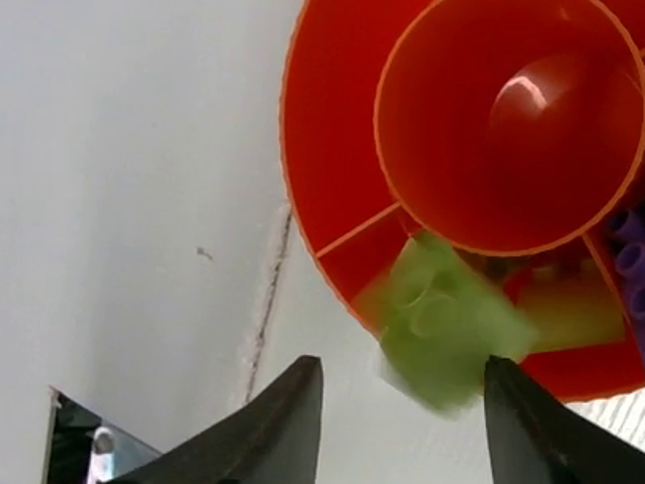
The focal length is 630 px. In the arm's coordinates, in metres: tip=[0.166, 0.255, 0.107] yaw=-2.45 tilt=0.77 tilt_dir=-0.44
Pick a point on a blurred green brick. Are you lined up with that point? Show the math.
Blurred green brick: pixel (441, 322)
Going straight down, the gripper lands at: (409, 367)
Gap right in the picture ≈ 0.006 m
Gap up in the picture ≈ 0.011 m
Picture right, in the arm's axes = (cos(yaw), sin(yaw)) = (cos(-2.45), sin(-2.45)) = (-0.770, -0.638)
Picture up, in the arm's axes = (-sin(yaw), cos(yaw)) = (0.638, -0.770)
Move = gap right · picture right + gap up · picture up = 0.006 · (-0.770, -0.638) + 0.011 · (0.638, -0.770) = (0.002, -0.012) m
Goal = tip + move = (0.166, 0.255) + (0.002, -0.012) = (0.168, 0.243) m
Length of the move = √(0.002² + (-0.012)²) = 0.012 m
Lined up (within 0.02 m)? 0.012 < 0.02, so yes
